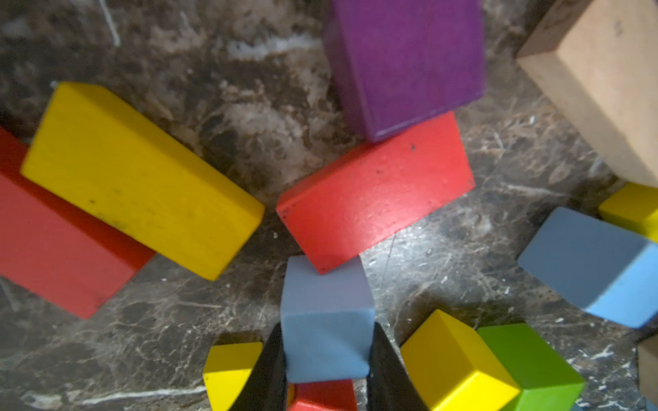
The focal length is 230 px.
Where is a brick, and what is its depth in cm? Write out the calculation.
Pixel: (398, 178)
Edge pixels: (294, 237), (461, 142)
Apparent size = sqrt((461 - 294)**2 + (237 - 142)**2) = 192 px
True size ~ 6.0 cm
Distance = focal length * true size / apparent size = 230 * 6.0 / 192 = 7.2 cm
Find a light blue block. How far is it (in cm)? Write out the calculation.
Pixel: (327, 304)
Edge pixels: (281, 319), (374, 319)
Apparent size = 374 - 281 = 93 px
True size ~ 3.0 cm
Distance = focal length * true size / apparent size = 230 * 3.0 / 93 = 7.4 cm
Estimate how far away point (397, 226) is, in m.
0.079
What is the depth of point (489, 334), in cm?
11.9
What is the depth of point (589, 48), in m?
0.065
